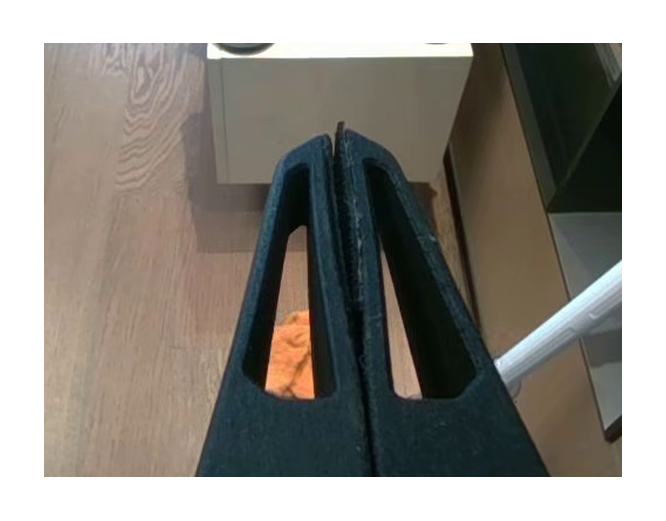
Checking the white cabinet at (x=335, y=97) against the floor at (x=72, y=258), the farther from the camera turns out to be the floor.
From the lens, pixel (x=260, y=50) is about 1.1m away.
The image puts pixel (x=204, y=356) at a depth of 1.2m.
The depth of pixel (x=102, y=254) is 1.3m.
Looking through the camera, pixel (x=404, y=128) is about 1.2m away.
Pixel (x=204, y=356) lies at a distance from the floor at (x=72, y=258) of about 0.3m.
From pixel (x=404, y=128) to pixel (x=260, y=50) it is 0.3m.
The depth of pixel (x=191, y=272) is 1.3m.
